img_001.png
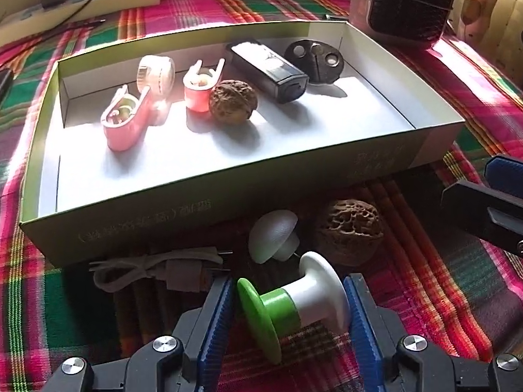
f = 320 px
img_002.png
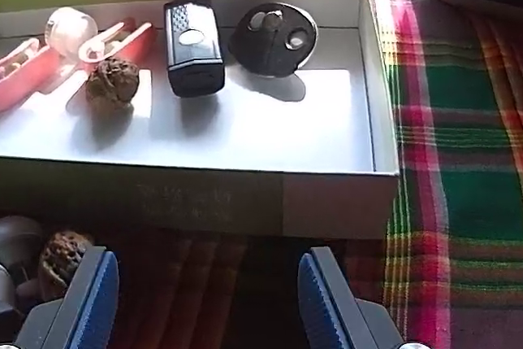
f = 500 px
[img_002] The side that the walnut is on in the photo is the left.
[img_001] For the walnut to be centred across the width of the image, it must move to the left.
